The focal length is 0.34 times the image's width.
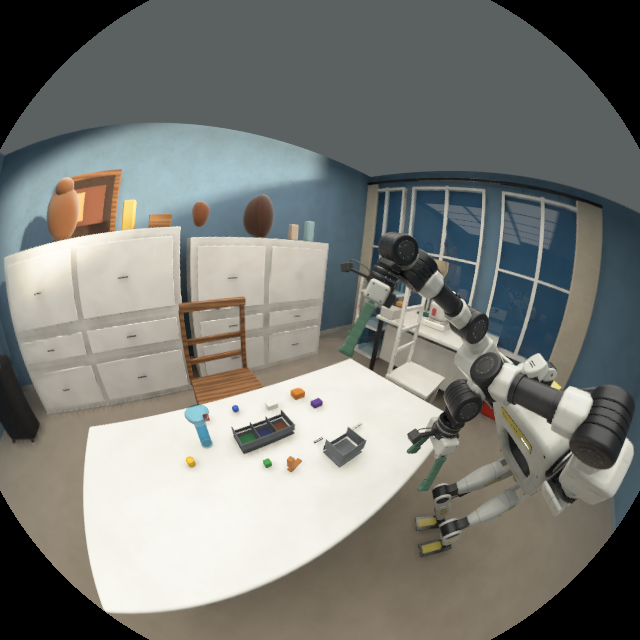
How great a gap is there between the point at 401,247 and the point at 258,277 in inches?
77.27

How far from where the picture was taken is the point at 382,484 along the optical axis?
617mm

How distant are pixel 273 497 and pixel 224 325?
72.39 inches

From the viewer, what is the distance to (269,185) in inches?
95.10

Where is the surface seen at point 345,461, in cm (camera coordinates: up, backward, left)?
(-54.5, -71.7, -9.8)

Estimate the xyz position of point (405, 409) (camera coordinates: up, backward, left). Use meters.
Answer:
(-0.478, -1.040, -0.457)

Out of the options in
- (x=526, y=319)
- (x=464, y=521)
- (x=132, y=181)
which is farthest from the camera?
(x=526, y=319)

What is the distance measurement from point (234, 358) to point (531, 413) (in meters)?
2.449

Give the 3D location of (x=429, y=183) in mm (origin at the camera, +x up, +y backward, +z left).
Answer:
(2103, -2615, -1687)

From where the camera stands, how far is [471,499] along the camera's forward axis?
96.2 cm

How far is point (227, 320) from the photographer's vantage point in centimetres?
210.5

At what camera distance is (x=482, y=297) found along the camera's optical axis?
237.1 centimetres

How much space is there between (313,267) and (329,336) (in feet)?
5.103

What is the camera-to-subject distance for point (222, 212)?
218.9cm

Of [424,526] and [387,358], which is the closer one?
[424,526]

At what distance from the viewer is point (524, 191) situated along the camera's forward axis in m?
1.551

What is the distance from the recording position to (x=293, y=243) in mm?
2339

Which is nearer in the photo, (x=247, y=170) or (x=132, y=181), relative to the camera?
(x=132, y=181)

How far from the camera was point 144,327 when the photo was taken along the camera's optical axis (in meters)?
1.518

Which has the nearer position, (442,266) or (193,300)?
(193,300)

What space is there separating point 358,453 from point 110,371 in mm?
2213

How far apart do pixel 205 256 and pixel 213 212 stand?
0.778 meters

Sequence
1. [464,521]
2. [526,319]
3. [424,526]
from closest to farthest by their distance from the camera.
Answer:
[464,521], [424,526], [526,319]
